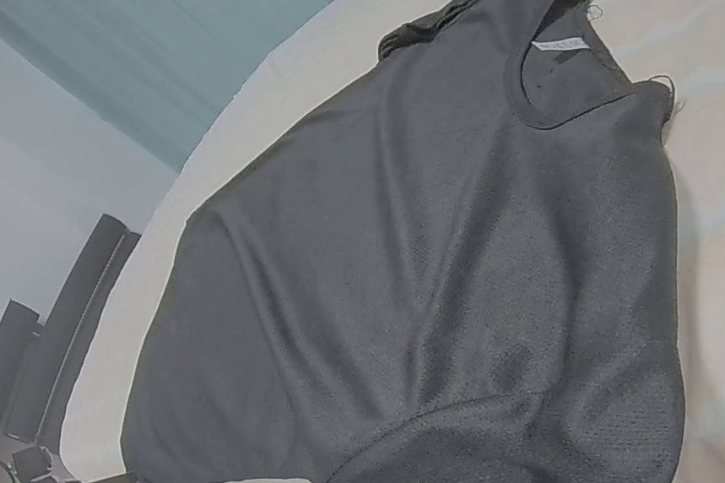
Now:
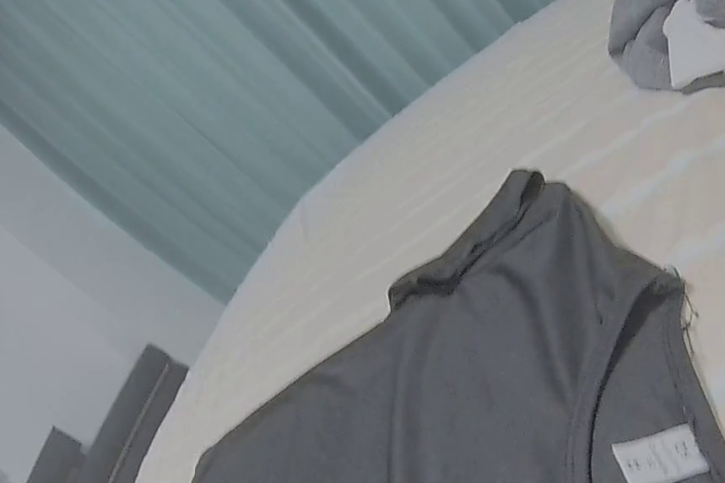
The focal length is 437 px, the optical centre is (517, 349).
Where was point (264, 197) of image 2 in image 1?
[228, 61]
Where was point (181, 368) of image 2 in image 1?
[135, 235]
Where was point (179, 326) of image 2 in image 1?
[136, 195]
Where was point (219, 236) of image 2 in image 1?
[180, 103]
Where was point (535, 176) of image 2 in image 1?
out of view
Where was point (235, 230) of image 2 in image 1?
[196, 96]
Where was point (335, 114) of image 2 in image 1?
out of view
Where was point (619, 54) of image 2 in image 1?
out of view
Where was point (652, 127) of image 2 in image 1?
out of view
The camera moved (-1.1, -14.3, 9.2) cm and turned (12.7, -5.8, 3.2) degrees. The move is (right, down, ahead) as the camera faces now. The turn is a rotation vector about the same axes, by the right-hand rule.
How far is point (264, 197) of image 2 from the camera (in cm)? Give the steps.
In image 1: (228, 61)
Lens distortion: too large to triangulate
Depth by eye: about 187.0 cm
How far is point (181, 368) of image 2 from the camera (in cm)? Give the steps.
In image 1: (135, 235)
Lens distortion: too large to triangulate
Depth by eye: about 206.9 cm
